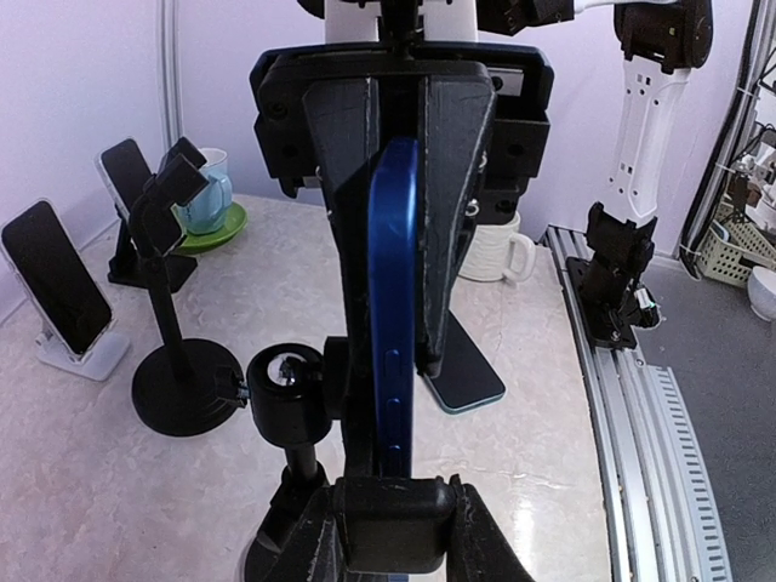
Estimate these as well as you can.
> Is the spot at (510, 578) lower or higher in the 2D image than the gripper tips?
lower
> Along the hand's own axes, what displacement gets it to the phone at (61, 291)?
left by 0.312 meters; down by 0.055 meters; forward by 0.231 meters
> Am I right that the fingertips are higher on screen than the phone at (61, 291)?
nope
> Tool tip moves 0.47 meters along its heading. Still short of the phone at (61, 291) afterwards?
nope
